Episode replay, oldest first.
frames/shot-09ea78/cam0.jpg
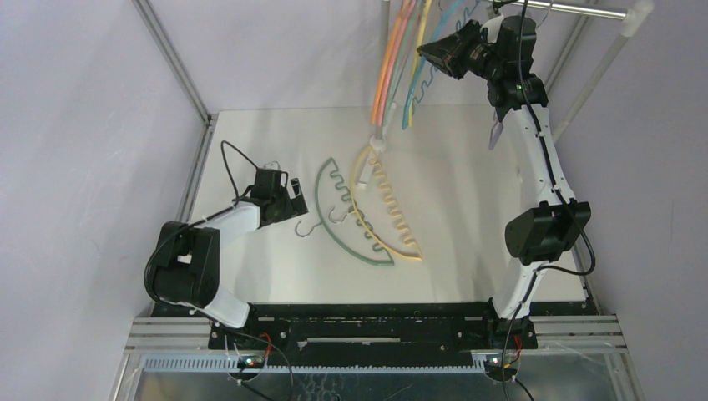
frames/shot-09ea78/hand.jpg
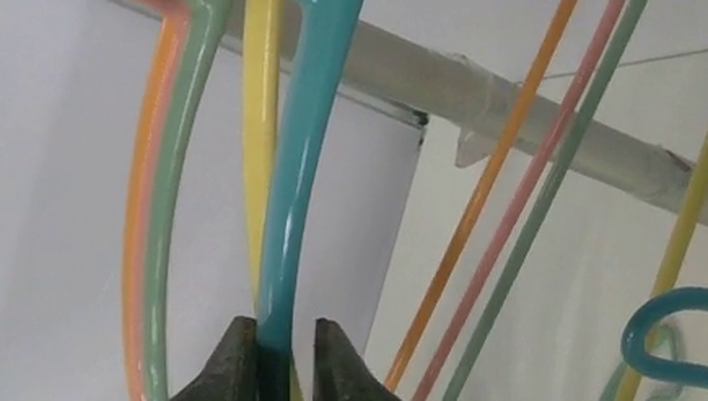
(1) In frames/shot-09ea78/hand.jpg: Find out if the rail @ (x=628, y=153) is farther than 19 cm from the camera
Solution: Yes.
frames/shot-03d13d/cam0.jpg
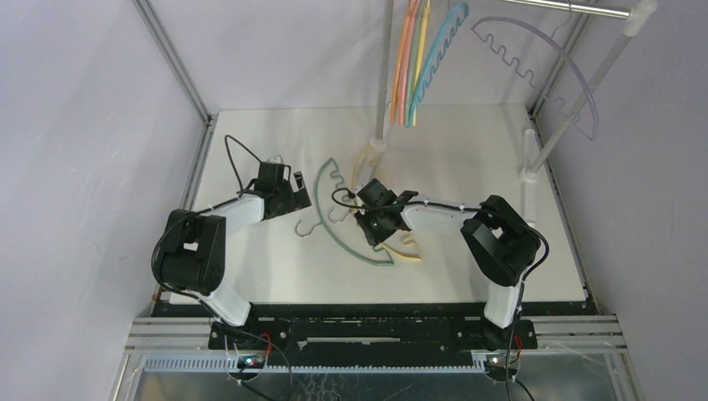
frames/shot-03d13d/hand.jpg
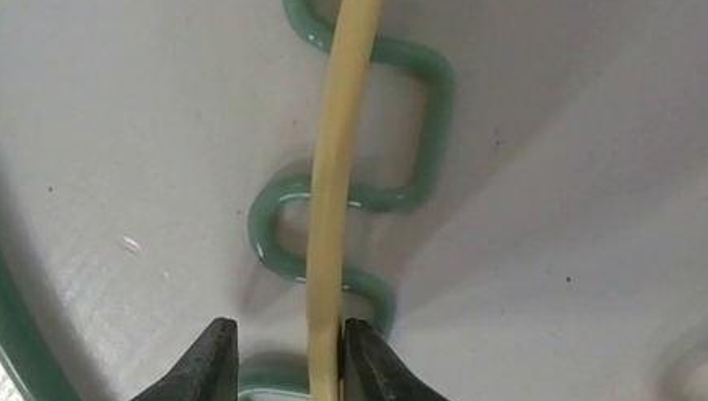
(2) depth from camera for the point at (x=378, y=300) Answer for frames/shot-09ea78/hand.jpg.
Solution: About 101.4 cm.
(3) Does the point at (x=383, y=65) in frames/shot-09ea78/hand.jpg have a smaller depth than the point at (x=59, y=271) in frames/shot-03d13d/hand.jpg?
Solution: No.
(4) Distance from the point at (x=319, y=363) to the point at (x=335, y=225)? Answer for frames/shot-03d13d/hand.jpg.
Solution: About 3.0 cm.
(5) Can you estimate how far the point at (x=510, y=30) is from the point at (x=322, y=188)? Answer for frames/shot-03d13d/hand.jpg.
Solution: About 4.4 cm.
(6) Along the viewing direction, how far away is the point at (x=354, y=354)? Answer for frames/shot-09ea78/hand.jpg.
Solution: About 11.9 cm.
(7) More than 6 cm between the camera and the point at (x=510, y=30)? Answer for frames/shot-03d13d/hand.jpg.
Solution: Yes.
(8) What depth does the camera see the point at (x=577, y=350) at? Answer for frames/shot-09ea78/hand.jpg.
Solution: About 63.2 cm.
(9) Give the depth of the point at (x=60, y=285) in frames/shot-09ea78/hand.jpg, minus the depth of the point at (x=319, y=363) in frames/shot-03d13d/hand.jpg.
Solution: 65.2 cm.
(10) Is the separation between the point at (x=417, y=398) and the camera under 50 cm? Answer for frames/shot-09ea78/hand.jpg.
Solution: No.
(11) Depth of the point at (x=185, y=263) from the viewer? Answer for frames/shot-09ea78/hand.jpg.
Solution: About 87.7 cm.
